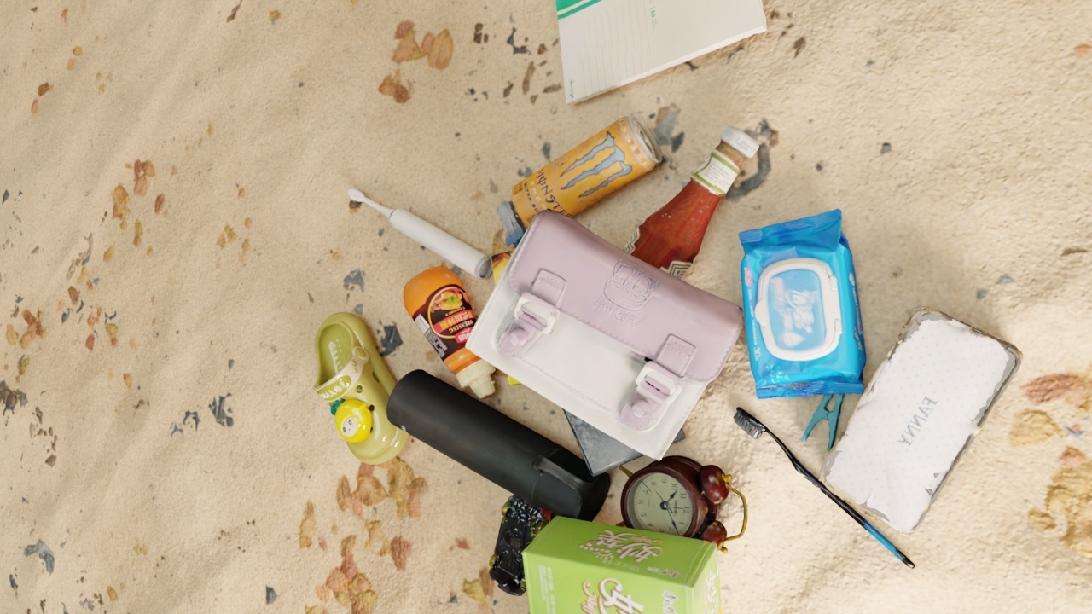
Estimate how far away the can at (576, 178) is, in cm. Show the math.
Edges: (517, 217), (652, 133)
Actual size across the line of sight ≈ 15.7 cm
Size in the image = √((652 − 517)² + (217 − 133)²) = 159 px
Focal length ≈ 780 px
Distance = focal length × actual size / size in the image = 780 × 15.7 / 159 = 77.0 cm
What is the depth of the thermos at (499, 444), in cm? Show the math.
Edges: (393, 388), (601, 506)
Actual size across the line of sight ≈ 24.1 cm
Size in the image = √((601 − 393)² + (506 − 388)²) = 239 px
Distance = focal length × actual size / size in the image = 780 × 24.1 / 239 = 78.7 cm
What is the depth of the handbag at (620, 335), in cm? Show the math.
Edges: (508, 262), (717, 378)
Actual size across the line of sight ≈ 20.7 cm
Size in the image = √((717 − 508)² + (378 − 262)²) = 239 px
Distance = focal length × actual size / size in the image = 780 × 20.7 / 239 = 67.6 cm
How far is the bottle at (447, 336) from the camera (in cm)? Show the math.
Edges: (421, 271), (485, 398)
Actual size across the line of sight ≈ 15.2 cm
Size in the image = √((485 − 421)² + (398 − 271)²) = 142 px
Distance = focal length × actual size / size in the image = 780 × 15.2 / 142 = 83.5 cm
